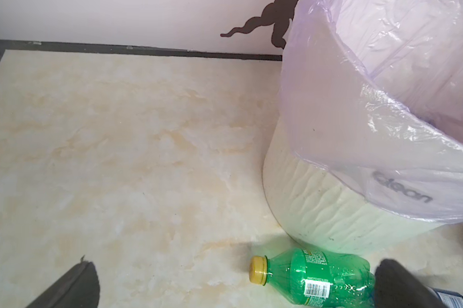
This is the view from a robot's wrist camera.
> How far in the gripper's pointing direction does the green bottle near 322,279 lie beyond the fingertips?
approx. 17.5 centimeters
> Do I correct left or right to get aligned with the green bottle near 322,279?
right
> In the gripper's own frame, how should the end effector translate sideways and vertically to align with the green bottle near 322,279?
right 11.1 centimeters / down 24.6 centimeters
